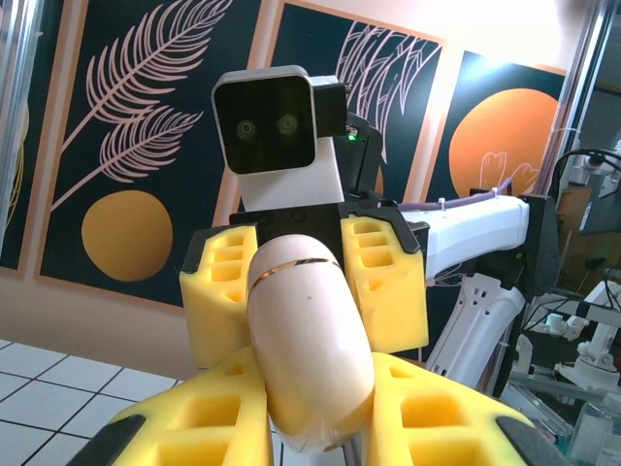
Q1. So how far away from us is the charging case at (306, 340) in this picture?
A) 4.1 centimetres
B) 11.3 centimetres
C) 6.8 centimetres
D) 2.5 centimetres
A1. C

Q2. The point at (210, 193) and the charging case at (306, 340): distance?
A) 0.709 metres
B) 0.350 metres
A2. A

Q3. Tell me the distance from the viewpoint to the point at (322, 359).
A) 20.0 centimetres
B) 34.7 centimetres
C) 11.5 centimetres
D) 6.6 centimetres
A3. D

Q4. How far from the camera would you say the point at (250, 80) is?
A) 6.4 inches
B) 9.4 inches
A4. A

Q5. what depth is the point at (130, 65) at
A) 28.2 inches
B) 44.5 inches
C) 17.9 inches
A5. A

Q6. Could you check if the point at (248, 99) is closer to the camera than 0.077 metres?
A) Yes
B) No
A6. B

